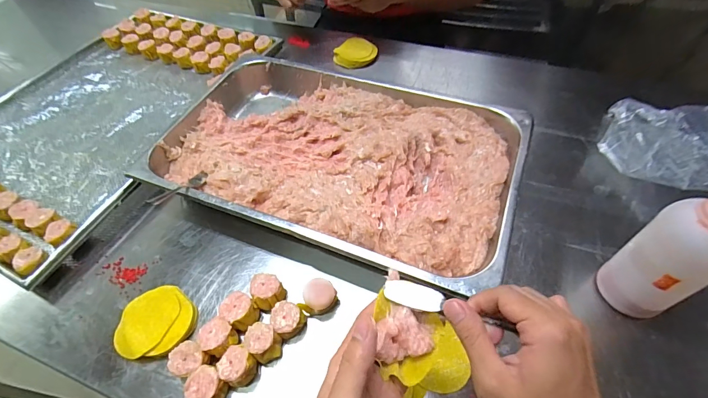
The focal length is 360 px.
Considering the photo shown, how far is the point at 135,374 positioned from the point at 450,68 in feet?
2.41

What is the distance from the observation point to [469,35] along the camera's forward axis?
1.99 m

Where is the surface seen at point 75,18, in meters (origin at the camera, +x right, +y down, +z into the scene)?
(-1.341, -0.868, 1.727)

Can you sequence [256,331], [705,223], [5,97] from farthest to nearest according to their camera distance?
[5,97]
[256,331]
[705,223]

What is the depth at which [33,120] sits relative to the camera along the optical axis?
2.272ft

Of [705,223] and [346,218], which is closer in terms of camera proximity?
[705,223]

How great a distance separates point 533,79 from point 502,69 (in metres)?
0.07

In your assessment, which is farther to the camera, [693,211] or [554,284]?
[554,284]

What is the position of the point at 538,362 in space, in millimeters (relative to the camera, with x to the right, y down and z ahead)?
(121, 108, 235)

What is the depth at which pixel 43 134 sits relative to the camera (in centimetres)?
67.5

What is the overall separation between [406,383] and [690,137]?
54.0 cm

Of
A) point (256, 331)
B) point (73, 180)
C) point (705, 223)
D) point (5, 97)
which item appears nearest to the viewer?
point (705, 223)

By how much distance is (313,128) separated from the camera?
0.61 metres

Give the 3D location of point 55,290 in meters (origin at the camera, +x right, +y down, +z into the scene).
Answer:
(-0.412, 0.127, 0.496)

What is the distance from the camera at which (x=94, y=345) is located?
43.5 centimetres

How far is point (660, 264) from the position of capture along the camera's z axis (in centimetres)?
35.8

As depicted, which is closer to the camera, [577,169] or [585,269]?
[585,269]

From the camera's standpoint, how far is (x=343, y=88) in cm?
62.7

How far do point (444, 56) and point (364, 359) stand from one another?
715 mm

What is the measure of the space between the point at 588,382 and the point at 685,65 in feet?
4.39

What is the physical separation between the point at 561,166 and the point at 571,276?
7.62 inches

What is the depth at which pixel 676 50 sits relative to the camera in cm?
110.6

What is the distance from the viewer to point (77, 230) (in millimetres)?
502
